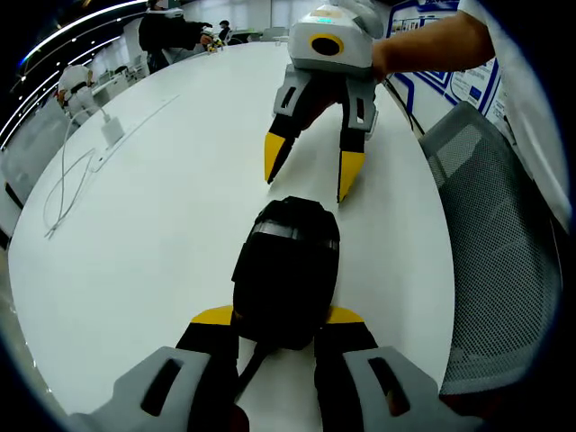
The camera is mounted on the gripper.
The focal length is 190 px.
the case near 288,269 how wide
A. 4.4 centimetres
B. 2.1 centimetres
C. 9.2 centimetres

A.

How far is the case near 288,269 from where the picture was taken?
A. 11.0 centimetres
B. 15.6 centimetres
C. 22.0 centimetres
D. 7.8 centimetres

D.

